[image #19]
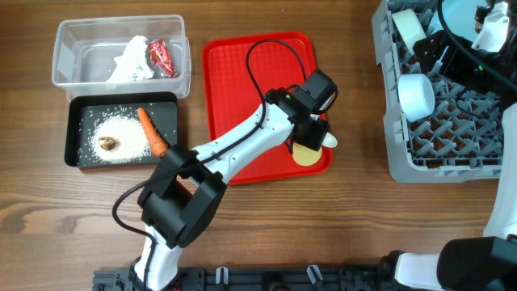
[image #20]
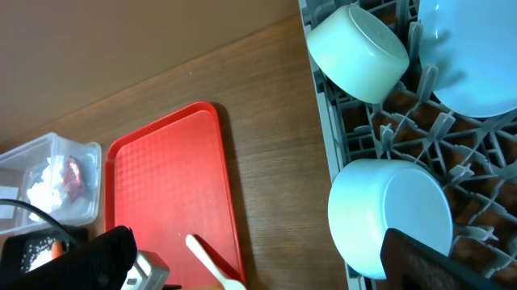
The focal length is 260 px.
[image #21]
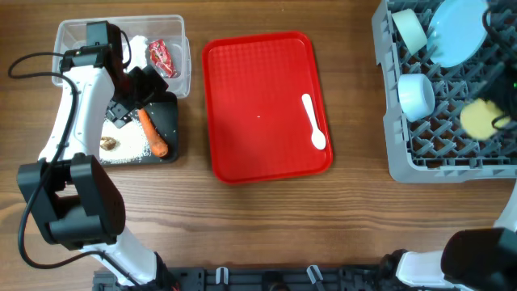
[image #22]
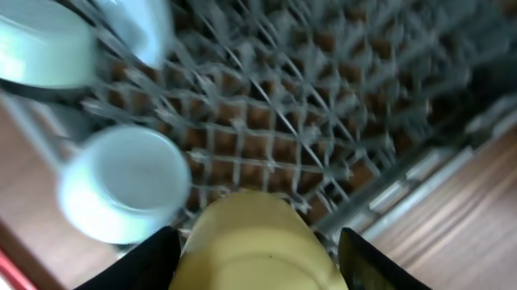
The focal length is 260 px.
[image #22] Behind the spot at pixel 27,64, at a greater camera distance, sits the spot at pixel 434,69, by 10.5 centimeters.
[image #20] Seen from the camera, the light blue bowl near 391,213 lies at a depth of 21.0 centimeters.
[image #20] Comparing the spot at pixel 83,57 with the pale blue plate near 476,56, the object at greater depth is the spot at pixel 83,57.
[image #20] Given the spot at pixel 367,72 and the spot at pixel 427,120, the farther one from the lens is the spot at pixel 427,120.
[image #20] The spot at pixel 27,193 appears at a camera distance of 68.5 centimeters.
